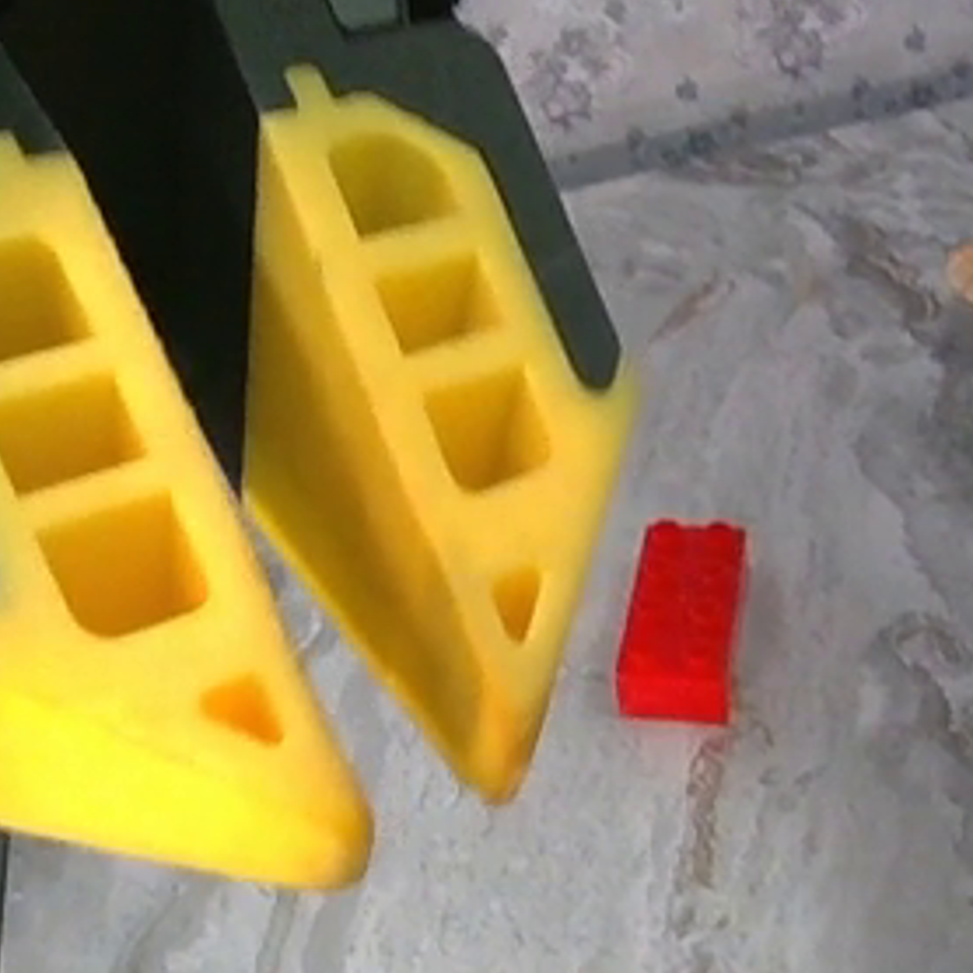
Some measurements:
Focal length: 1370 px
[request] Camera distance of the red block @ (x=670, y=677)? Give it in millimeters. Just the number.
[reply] 386
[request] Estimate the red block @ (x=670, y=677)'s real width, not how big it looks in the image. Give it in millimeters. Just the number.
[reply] 30
